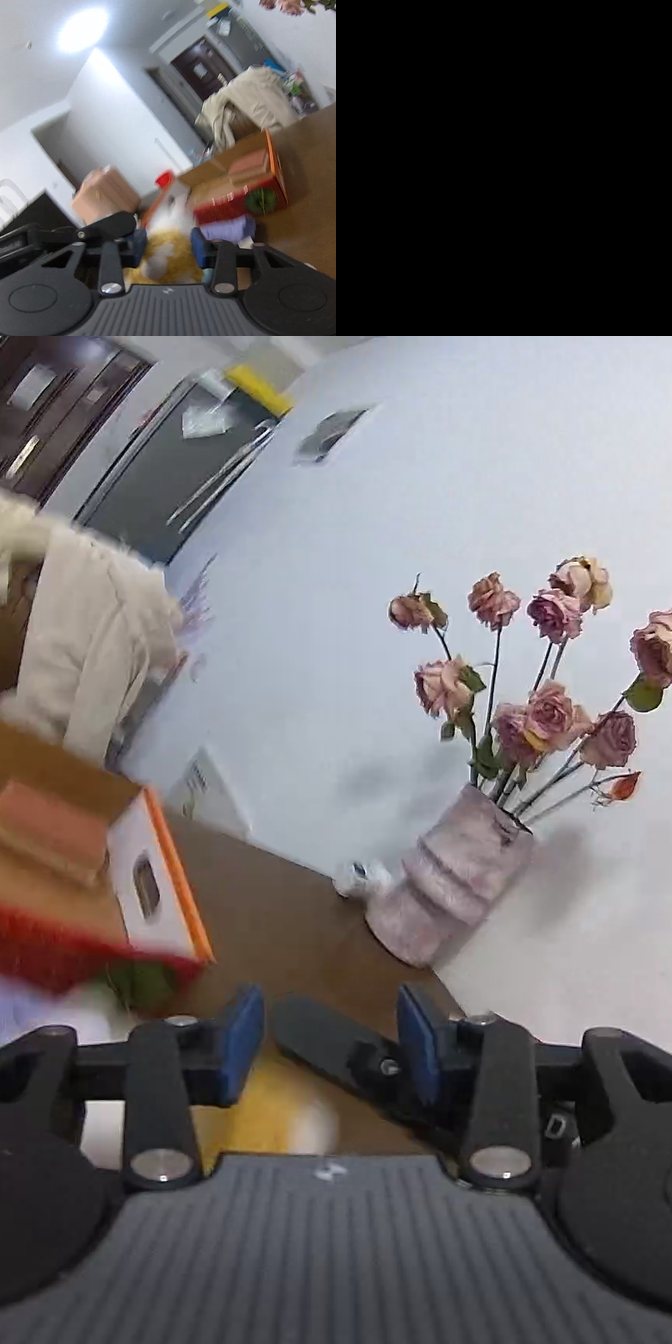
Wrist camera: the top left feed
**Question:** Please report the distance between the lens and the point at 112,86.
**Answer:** 279.7 cm

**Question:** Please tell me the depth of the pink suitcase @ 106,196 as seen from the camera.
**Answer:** 71.7 cm

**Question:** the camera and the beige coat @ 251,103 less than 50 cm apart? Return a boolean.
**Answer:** False

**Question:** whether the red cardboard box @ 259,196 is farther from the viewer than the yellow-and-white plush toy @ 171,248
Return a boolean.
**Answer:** True

